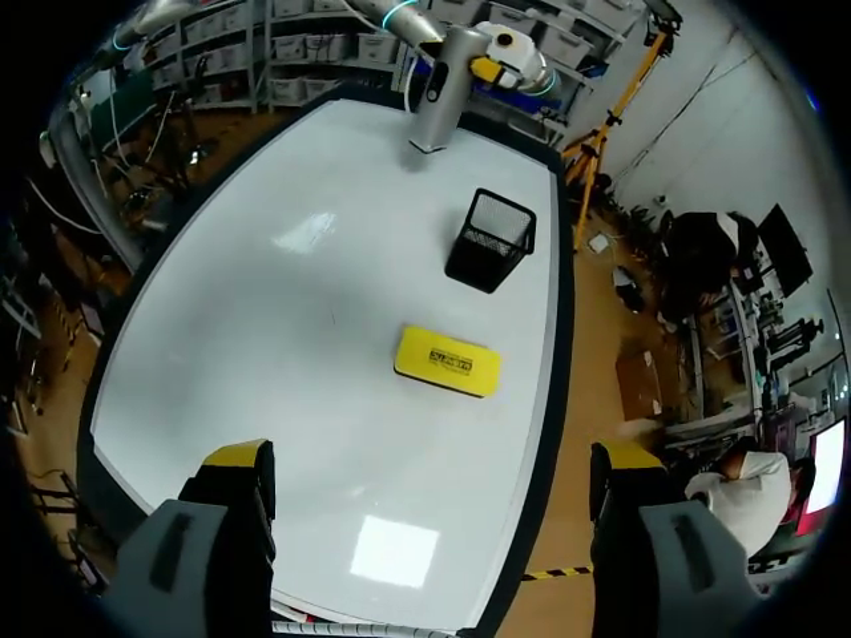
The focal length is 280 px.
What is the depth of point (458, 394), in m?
0.300
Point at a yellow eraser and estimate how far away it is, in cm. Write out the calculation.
Position in the image: (439, 359)
Opposite edges: (398, 347), (498, 377)
Span in pixels = √((498 - 398)² + (377 - 347)²) = 104 px
Physical span ≈ 10.9 cm
Depth = focal length · physical span / span in pixels = 280 · 10.9 / 104 = 29.3 cm
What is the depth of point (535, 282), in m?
0.390
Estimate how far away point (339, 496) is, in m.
0.230
